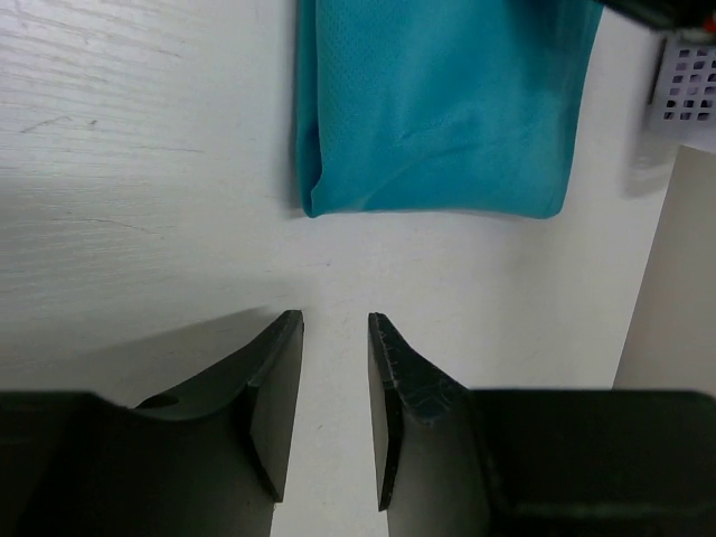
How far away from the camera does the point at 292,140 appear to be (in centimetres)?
15.0

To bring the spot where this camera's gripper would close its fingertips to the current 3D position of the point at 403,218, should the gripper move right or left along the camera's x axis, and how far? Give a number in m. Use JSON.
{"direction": "right", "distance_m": 0.030}

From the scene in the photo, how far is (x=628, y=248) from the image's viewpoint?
20.03 inches

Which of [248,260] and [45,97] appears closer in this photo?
[45,97]

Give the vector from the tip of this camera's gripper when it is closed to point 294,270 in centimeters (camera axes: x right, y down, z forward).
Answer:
(-1.5, -1.8, 1.6)

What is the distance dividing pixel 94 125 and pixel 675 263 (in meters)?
0.734

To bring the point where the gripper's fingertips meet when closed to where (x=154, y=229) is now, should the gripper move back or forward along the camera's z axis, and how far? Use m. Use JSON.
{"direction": "back", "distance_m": 0.024}

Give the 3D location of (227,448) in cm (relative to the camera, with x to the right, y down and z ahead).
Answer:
(-1.8, 2.6, 6.6)

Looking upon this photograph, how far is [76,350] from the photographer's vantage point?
0.119 meters

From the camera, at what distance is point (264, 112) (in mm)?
140

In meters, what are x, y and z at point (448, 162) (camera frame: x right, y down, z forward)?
(0.042, -0.047, 0.186)

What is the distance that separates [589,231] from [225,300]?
36.0cm

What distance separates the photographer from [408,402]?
73mm

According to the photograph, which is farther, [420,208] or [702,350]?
[702,350]

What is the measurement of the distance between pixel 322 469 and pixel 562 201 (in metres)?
0.213

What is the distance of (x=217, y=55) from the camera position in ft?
0.411

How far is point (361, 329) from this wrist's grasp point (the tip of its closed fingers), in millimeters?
55

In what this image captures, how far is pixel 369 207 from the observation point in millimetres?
174

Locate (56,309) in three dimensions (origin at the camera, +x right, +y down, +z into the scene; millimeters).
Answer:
(-76, 10, 113)

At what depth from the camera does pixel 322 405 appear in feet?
0.647

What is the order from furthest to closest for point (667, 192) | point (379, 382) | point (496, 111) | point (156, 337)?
point (667, 192), point (496, 111), point (156, 337), point (379, 382)

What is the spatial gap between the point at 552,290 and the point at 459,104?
9.44 inches

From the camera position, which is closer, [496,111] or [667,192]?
[496,111]

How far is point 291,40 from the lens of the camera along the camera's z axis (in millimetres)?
140

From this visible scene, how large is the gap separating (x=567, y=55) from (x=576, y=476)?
246 mm

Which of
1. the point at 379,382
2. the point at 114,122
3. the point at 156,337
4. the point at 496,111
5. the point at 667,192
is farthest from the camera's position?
the point at 667,192

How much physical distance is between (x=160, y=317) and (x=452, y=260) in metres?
0.159
